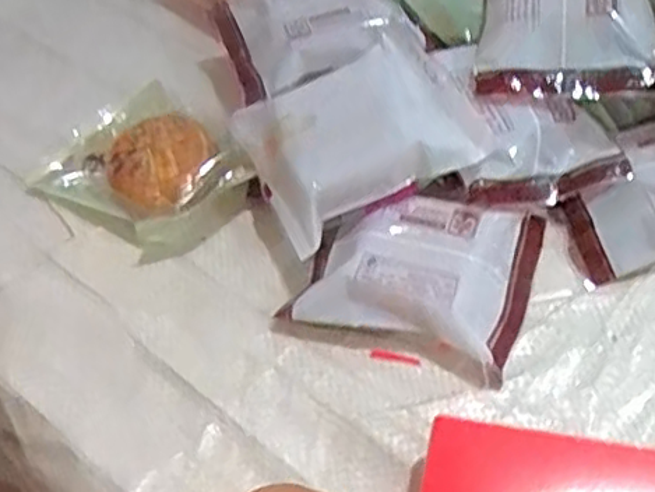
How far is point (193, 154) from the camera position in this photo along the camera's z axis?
494 millimetres

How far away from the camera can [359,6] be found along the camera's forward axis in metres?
0.484

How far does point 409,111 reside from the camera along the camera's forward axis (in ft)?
1.439

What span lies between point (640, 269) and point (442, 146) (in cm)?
12.8

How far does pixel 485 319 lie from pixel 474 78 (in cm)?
13.7

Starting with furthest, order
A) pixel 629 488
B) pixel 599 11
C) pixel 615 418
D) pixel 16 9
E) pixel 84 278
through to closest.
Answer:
1. pixel 16 9
2. pixel 84 278
3. pixel 599 11
4. pixel 615 418
5. pixel 629 488

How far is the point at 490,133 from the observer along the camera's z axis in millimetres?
431

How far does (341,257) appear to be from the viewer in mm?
436

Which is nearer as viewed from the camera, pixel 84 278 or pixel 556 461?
pixel 556 461

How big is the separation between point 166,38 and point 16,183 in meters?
0.152

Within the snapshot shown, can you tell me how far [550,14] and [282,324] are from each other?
0.225 m

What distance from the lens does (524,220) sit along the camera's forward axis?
44.6cm

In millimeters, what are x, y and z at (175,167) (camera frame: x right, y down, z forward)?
(-92, -48, 486)

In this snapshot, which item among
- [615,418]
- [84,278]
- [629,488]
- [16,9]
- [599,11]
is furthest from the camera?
[16,9]

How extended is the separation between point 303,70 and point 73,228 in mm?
172

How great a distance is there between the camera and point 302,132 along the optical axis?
0.440m

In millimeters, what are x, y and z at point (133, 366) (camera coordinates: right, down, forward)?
(-104, 65, 431)

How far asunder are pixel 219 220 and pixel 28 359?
134 millimetres

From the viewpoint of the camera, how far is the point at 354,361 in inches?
16.73

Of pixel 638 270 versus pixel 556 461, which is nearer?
pixel 556 461

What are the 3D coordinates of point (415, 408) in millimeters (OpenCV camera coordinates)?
(45, 84, 406)

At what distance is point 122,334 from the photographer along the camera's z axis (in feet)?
1.449

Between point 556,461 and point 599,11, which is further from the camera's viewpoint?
point 599,11
